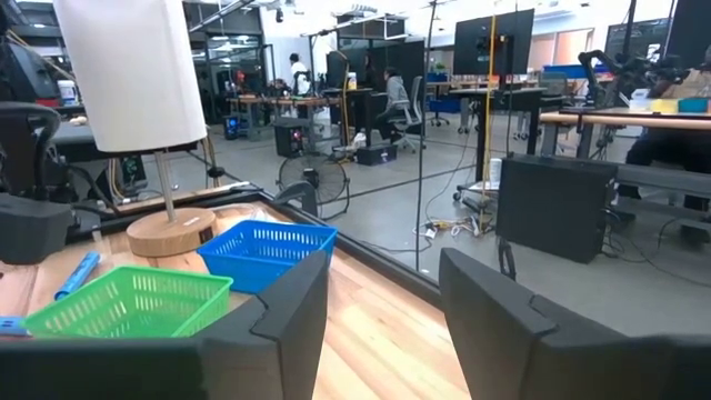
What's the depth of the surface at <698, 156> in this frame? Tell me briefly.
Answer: Depth: 2.22 m.
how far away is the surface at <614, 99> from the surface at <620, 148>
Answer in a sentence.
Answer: I'd say 0.61 m.
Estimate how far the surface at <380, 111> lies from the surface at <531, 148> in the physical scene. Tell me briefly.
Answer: Somewhere around 2.61 m.
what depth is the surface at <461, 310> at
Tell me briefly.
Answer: Around 0.09 m.
